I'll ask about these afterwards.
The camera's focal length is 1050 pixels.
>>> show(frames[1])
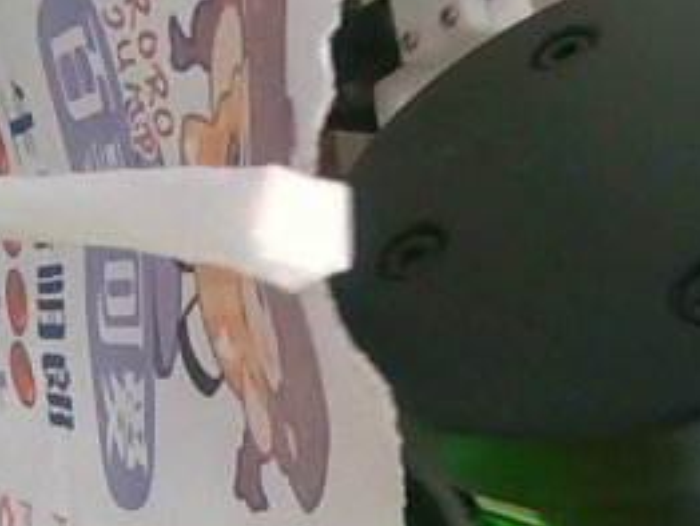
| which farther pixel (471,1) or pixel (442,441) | Pixel (471,1). |
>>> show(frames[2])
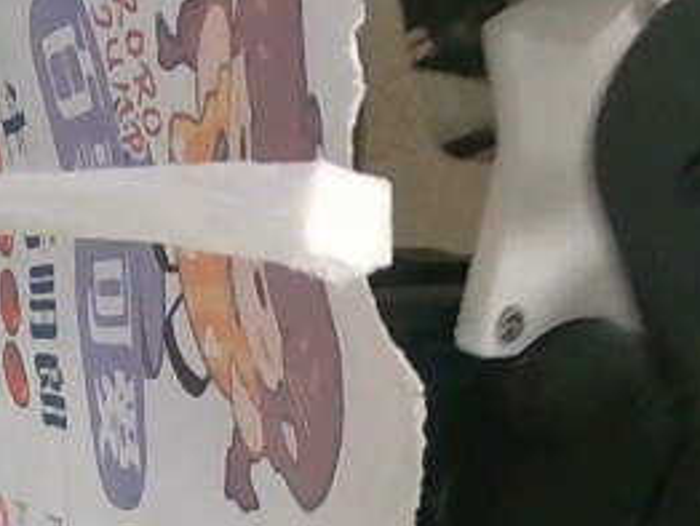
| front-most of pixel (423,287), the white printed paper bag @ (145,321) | The white printed paper bag @ (145,321). |
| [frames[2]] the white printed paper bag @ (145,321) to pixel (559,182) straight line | 6.6 centimeters. |
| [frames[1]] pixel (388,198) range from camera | 9.0 centimeters. |
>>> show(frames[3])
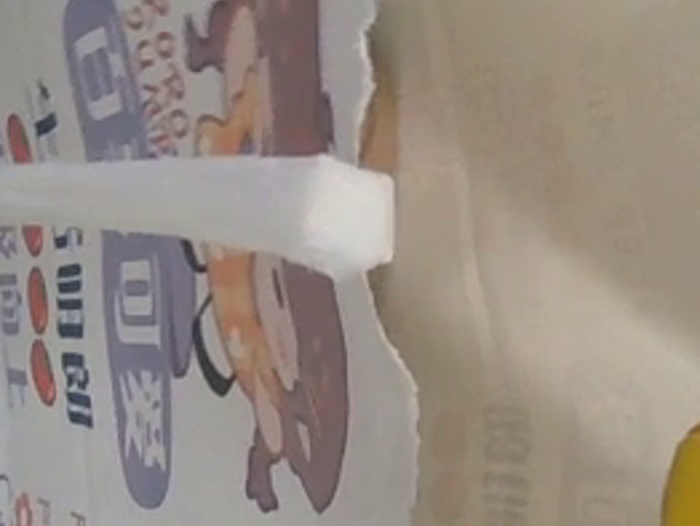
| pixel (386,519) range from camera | 8.3 centimeters. |
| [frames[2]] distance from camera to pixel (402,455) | 8.1 centimeters. |
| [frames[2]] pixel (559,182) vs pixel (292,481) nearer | Pixel (292,481). |
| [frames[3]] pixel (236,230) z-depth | 8.7 centimeters. |
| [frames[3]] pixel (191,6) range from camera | 12.5 centimeters. |
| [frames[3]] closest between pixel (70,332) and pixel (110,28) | Pixel (110,28). |
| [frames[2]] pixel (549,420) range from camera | 15.6 centimeters. |
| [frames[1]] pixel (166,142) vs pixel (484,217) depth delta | 4.6 centimeters. |
